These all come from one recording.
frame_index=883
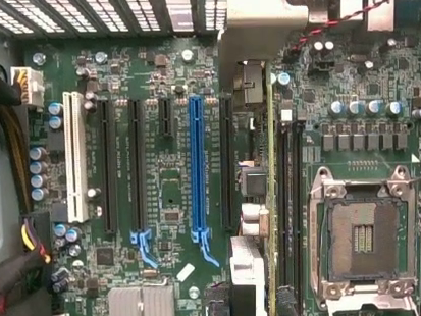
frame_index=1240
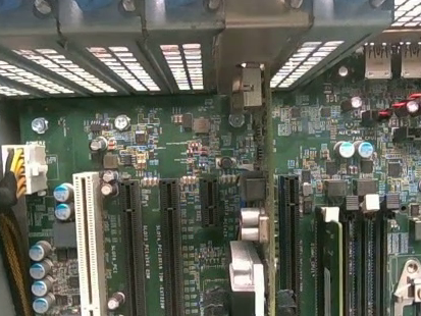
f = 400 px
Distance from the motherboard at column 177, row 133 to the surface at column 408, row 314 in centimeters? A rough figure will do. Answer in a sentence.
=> Measured in 3D, the distance from the surface at column 408, row 314 to the motherboard at column 177, row 133 is 16 centimeters.
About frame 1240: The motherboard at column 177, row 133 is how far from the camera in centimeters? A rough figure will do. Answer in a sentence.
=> The distance between the camera and the motherboard at column 177, row 133 comes out to 21 centimeters.
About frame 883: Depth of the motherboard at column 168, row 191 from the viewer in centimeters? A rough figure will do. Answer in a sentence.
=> The range from the camera to the motherboard at column 168, row 191 is 28 centimeters.
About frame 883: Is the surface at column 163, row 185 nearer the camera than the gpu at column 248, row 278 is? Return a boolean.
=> False
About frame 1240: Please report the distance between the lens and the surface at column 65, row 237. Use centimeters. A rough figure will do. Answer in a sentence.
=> Relative to the camera, the surface at column 65, row 237 sits at a depth of 20 centimeters.
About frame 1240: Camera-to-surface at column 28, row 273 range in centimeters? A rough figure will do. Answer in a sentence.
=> From the lens, the surface at column 28, row 273 is about 20 centimeters away.
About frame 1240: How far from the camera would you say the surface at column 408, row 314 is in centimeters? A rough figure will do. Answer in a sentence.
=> The distance from the camera to the surface at column 408, row 314 is 21 centimeters.
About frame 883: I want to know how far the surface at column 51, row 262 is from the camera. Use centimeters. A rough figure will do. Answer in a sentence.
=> The z-distance from the camera to the surface at column 51, row 262 is 28 centimeters.
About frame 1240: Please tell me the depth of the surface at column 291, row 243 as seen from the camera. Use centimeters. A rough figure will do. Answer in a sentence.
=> Relative to the camera, the surface at column 291, row 243 sits at a depth of 20 centimeters.
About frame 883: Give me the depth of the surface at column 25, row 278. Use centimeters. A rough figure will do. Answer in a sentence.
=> The surface at column 25, row 278 lies at roughly 24 centimeters from the camera.
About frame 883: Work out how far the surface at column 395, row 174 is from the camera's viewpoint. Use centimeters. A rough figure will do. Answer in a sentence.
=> Measured from the camera, the surface at column 395, row 174 is 28 centimeters away.
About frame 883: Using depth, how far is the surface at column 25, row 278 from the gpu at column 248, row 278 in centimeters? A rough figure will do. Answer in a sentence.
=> The gpu at column 248, row 278 lies at a distance from the surface at column 25, row 278 of about 17 centimeters.
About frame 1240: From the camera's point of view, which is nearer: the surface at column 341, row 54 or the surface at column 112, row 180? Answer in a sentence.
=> Between the surface at column 341, row 54 and the surface at column 112, row 180, the one closer to the camera is the surface at column 341, row 54.
